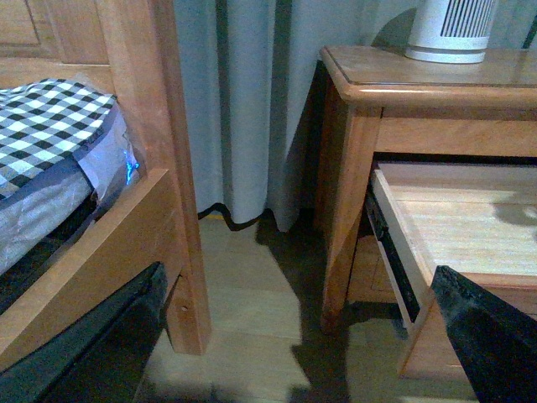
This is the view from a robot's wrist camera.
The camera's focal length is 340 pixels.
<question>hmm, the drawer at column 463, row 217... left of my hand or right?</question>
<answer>right</answer>
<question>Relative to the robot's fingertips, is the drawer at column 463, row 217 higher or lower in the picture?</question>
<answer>higher</answer>
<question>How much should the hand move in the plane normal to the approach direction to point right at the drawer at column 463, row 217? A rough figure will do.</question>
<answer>right 22 centimetres / down 13 centimetres</answer>
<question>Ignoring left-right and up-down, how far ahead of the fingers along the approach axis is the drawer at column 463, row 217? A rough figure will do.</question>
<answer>~25 centimetres</answer>
